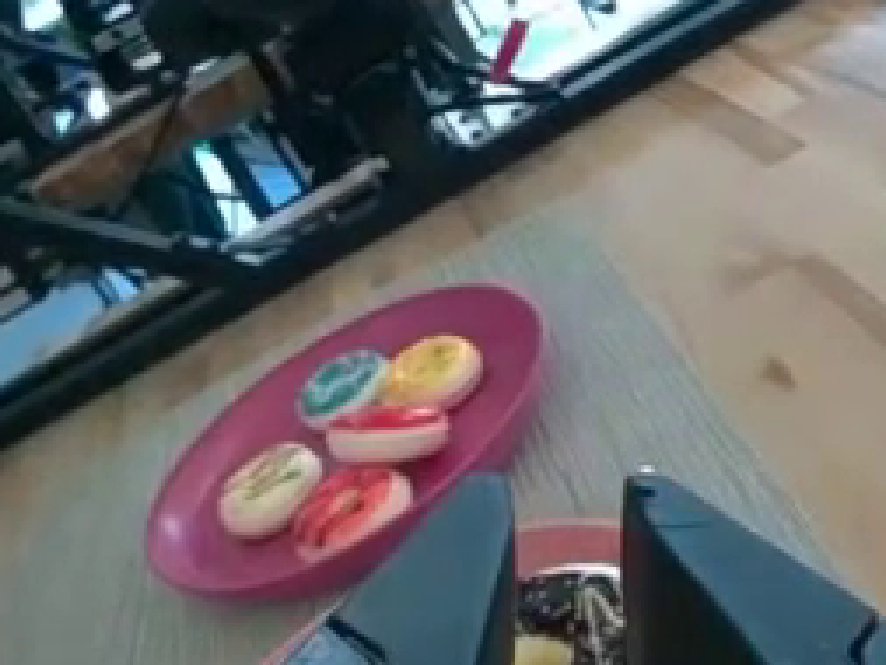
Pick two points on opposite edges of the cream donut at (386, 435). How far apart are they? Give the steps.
True size ≈ 5.0 cm
Opposite edges: (327, 435), (450, 435)
Apparent size = 450 − 327 = 123 px
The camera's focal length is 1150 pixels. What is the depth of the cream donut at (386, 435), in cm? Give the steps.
Depth = focal length × true size ÷ apparent size = 1150 × 5.0 ÷ 123 = 46.7 cm
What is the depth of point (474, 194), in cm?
73.6
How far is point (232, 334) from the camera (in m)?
0.742
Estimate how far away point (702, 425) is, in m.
0.412
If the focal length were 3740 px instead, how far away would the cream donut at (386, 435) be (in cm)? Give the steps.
Depth = focal length × true size ÷ apparent size = 3740 × 5.0 ÷ 123 = 152.0 cm
